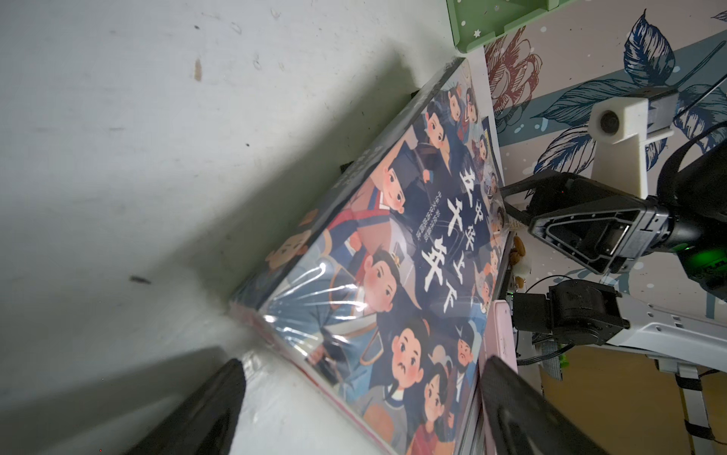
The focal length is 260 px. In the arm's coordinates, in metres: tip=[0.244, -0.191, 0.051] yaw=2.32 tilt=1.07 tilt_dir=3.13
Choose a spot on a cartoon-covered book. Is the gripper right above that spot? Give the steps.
Cartoon-covered book: pixel (369, 296)
Where the gripper would land: (342, 365)
Offset right in the image ≈ 0.014 m
Offset up in the image ≈ 0.024 m
Image right, in the arm's axes = (cos(yaw), sin(yaw)) = (cos(2.32), sin(2.32)) = (-0.681, 0.732)
Image up, in the arm's axes = (-sin(yaw), cos(yaw)) = (-0.732, -0.681)
Move = offset right × image right + offset up × image up = 0.014 × (-0.681, 0.732) + 0.024 × (-0.732, -0.681) = (-0.027, -0.006) m
Target = tip + move = (0.244, -0.191) + (-0.027, -0.006) = (0.217, -0.197) m
Length of the move = √((-0.027)² + (-0.006)²) = 0.028 m
Lined up (within 0.02 m)? 0.028 ≥ 0.02, so no
